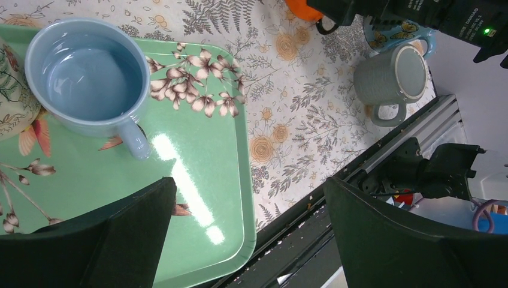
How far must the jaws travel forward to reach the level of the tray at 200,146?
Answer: 14 centimeters
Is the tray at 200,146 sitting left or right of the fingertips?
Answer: left
